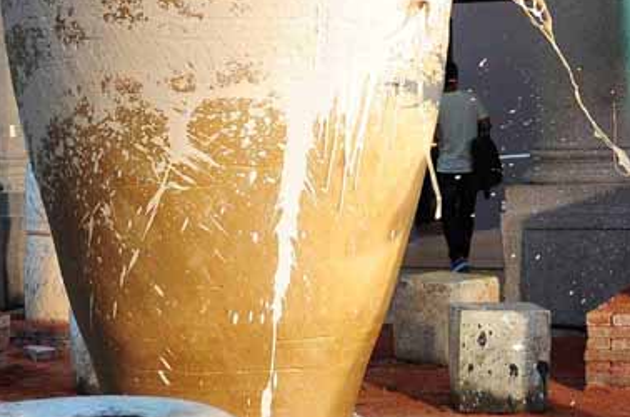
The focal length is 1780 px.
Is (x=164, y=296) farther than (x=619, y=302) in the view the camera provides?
No

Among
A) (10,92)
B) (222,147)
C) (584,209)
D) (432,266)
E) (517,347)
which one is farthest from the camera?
(432,266)

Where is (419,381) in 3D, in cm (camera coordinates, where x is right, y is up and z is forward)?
(51, -85, 875)

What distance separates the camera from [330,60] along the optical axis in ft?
16.7

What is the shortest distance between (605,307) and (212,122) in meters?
3.77

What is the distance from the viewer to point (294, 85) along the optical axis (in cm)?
506

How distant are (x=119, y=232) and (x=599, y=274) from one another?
553 centimetres

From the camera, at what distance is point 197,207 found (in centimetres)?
506

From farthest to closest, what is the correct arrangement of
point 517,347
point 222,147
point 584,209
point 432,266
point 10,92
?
point 432,266 → point 10,92 → point 584,209 → point 517,347 → point 222,147

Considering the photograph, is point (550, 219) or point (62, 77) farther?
point (550, 219)

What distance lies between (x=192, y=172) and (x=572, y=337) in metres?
5.29

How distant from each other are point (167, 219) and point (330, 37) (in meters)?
0.70

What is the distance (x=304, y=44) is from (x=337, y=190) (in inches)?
17.1

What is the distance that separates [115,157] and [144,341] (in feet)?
1.80

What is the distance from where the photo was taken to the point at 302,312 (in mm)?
5201

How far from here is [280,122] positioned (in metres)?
5.06

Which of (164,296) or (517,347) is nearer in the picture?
(164,296)

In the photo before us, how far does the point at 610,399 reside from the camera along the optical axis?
800 centimetres

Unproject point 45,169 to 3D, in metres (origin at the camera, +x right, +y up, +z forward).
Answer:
(-0.80, 0.12, 5.33)

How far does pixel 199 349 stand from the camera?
5186mm

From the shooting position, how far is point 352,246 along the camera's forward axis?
523 cm

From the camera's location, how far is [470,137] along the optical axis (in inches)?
508

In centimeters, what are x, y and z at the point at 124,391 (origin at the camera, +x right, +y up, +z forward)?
(-57, -54, 534)
